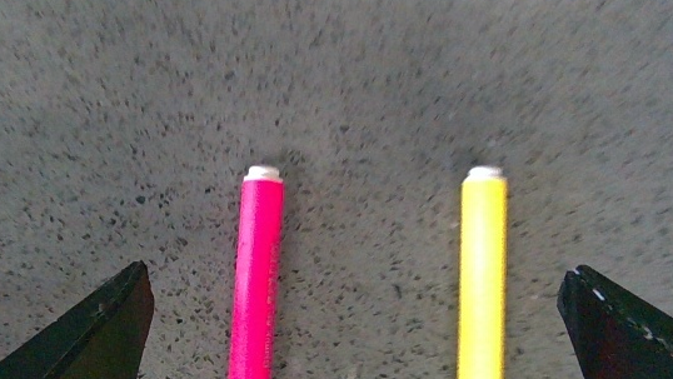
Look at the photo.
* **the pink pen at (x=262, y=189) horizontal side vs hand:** left
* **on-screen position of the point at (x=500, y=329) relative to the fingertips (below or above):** below
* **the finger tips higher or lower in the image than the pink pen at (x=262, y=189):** lower
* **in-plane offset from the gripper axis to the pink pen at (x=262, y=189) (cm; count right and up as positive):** [-2.4, -2.9]
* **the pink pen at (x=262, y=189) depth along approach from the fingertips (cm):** 7.8
